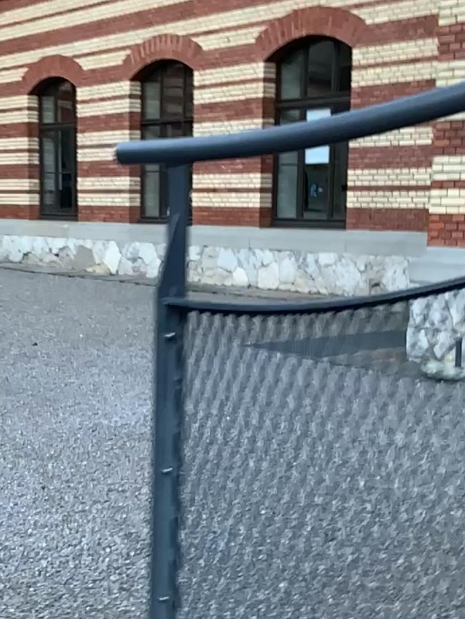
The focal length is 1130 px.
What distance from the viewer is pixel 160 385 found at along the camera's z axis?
1.47 metres

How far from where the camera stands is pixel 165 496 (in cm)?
153

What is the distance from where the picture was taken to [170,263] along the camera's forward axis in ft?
4.82

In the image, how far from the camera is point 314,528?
1.44 metres

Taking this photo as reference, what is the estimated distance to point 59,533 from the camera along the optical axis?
4710 mm
